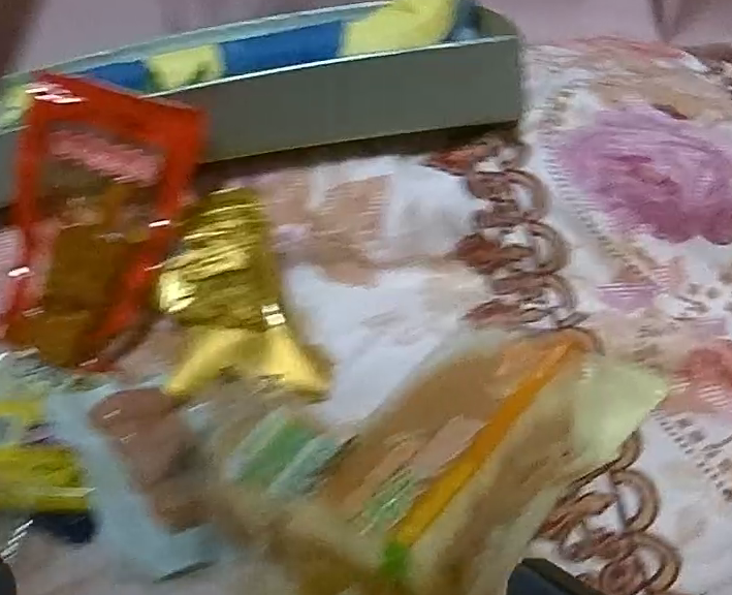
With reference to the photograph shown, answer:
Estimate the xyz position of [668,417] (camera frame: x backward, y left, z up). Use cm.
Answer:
(-25.8, -11.0, -4.0)

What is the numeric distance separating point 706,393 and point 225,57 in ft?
1.324

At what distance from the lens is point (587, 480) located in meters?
0.245

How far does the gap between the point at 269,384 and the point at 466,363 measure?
8.0cm

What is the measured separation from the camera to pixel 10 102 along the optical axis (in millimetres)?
529

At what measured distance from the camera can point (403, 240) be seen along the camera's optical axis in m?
0.332

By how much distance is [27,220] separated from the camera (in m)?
0.311

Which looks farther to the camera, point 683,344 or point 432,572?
point 683,344

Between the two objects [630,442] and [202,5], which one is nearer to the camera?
[630,442]

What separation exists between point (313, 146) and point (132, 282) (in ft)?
0.316

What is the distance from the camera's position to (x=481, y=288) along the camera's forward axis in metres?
0.330

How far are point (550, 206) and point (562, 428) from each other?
12.3cm

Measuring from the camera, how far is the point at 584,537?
22.7 cm

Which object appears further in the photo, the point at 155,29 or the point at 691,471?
the point at 155,29

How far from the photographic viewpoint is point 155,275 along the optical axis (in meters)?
0.318

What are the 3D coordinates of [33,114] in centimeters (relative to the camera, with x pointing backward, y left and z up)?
(-29.8, 13.9, 8.1)

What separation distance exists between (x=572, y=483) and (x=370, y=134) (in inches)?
6.44

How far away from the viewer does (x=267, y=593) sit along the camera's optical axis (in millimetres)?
229

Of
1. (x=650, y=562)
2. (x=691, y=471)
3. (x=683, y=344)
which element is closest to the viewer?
(x=650, y=562)

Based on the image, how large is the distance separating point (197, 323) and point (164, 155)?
71 mm

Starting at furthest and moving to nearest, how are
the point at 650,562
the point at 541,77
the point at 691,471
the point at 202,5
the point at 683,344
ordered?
the point at 202,5 → the point at 541,77 → the point at 683,344 → the point at 691,471 → the point at 650,562

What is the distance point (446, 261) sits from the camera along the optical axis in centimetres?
33.6

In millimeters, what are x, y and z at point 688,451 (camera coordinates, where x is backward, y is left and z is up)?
(-244, -112, -50)
